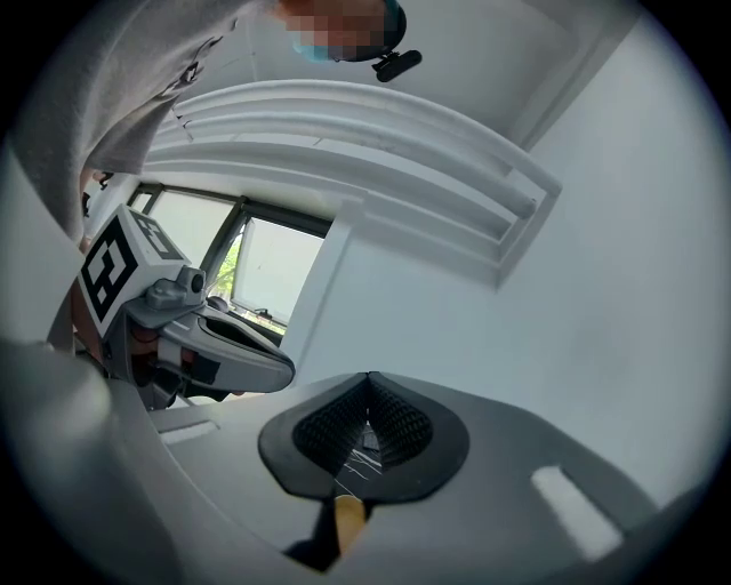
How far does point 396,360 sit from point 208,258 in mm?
1483

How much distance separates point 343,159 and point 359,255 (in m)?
0.596

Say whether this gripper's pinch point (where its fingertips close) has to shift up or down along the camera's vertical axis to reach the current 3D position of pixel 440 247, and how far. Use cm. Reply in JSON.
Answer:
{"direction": "up", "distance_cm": 29.6}

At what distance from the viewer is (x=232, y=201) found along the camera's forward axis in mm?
1104

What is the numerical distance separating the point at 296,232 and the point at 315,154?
1.935 ft

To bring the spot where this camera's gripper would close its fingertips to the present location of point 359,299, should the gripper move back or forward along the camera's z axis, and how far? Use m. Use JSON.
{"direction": "forward", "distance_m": 0.732}

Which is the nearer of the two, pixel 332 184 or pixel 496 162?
pixel 496 162

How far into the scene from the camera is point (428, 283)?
883 mm

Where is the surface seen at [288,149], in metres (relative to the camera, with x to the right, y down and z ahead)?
(-0.490, -0.869, 0.834)

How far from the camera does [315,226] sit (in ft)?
3.709

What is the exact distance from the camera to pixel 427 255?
916 mm

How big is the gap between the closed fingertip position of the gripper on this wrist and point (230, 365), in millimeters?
83

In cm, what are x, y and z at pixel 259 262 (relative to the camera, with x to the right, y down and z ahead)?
(-88.2, -22.3, 126.6)

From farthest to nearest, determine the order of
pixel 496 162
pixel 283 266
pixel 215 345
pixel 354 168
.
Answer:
pixel 283 266 → pixel 354 168 → pixel 496 162 → pixel 215 345

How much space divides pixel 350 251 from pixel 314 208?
0.475 metres

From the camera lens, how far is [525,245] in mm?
703

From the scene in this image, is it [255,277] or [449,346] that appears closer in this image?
[449,346]

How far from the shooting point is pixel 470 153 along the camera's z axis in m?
0.648

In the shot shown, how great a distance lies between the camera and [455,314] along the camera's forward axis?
85.9 cm

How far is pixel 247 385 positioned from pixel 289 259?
131.9 centimetres

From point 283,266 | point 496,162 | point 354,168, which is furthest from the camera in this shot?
point 283,266

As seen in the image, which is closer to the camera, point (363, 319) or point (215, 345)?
point (215, 345)

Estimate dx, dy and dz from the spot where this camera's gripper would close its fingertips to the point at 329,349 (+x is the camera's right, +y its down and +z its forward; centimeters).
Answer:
(-17.5, 23.1, 67.8)

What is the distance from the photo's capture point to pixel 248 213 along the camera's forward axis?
1.126m

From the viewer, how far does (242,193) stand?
1048 mm

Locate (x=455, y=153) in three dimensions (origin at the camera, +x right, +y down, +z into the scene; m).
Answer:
(0.436, -0.678, 0.672)

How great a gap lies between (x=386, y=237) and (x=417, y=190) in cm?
38.9
